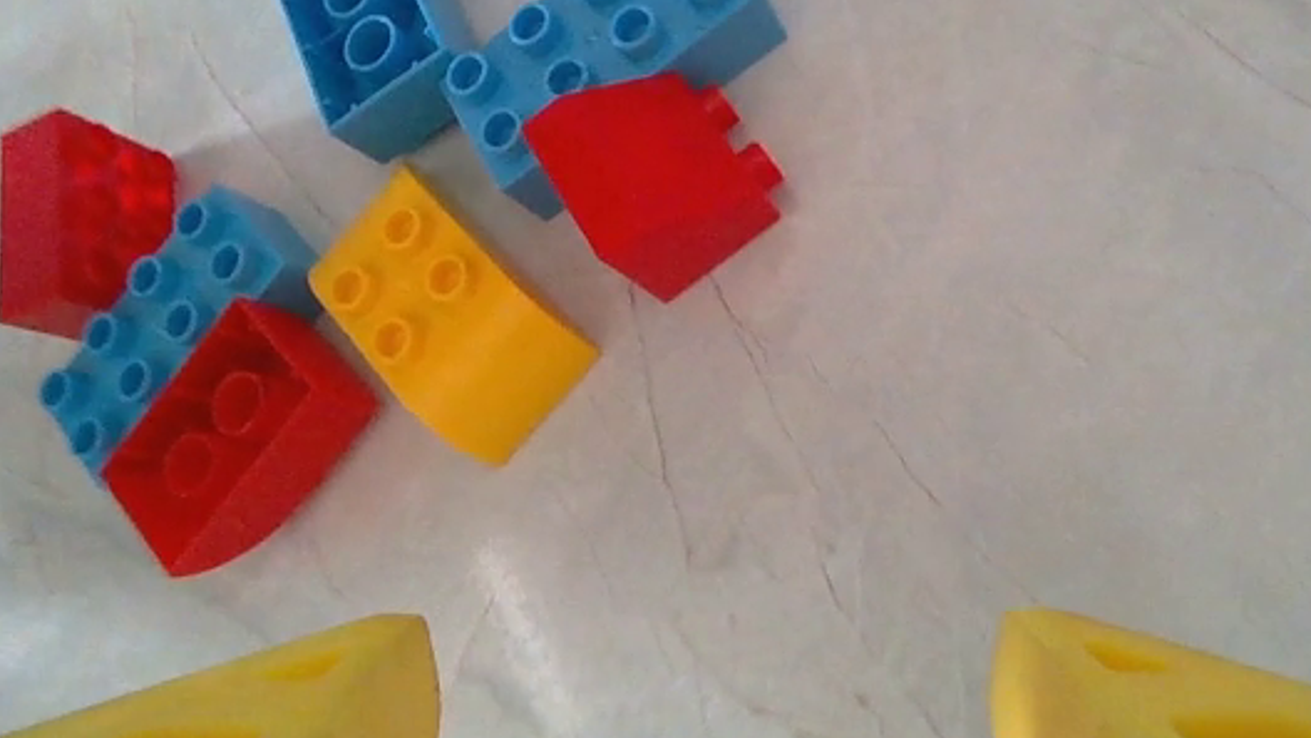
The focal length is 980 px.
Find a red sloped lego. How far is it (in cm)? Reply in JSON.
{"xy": [264, 406], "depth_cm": 19.2}
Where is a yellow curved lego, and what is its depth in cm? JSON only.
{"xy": [473, 356], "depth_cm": 18.2}
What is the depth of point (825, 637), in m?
0.167
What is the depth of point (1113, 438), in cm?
15.9
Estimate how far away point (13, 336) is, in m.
0.254
